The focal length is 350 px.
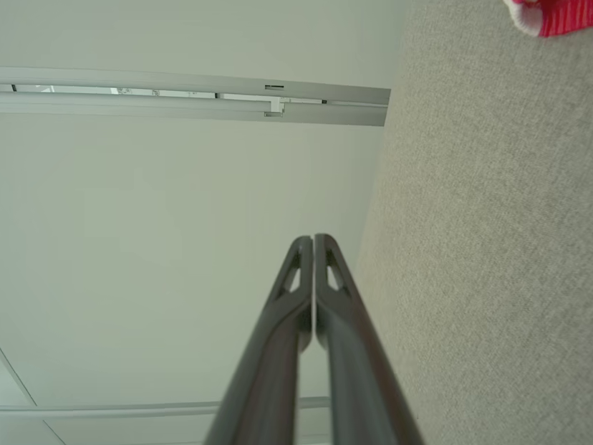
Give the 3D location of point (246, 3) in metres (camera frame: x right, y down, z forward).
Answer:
(-0.084, -0.365, 0.580)

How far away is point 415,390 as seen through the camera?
0.28 meters

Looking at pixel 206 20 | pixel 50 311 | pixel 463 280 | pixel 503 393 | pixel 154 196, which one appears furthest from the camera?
pixel 50 311

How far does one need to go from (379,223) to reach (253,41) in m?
0.42

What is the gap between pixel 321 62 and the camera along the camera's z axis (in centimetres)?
63.9

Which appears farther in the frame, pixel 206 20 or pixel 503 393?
pixel 206 20

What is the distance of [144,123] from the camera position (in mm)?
675

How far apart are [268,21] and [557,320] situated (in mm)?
611

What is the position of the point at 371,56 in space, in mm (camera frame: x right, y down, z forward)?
(137, -302, 638)

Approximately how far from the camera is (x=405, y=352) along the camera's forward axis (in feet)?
1.00

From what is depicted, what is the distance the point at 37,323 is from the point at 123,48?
0.76m

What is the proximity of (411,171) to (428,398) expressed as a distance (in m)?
0.18

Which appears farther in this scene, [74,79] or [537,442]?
[74,79]

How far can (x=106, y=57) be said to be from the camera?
61.1 cm

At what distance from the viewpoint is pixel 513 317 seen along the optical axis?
0.591 ft

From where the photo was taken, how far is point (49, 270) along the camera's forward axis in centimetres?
84.2

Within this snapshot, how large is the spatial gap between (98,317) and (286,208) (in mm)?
590

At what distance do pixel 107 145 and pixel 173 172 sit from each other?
0.436 ft

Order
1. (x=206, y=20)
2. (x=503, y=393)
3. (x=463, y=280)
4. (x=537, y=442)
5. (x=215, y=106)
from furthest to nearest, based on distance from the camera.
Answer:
(x=215, y=106) → (x=206, y=20) → (x=463, y=280) → (x=503, y=393) → (x=537, y=442)

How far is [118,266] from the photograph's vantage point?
0.85 meters

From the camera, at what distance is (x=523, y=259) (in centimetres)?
17.4

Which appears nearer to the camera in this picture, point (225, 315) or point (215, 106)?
point (215, 106)

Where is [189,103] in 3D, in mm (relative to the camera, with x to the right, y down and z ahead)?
(-199, -222, 659)
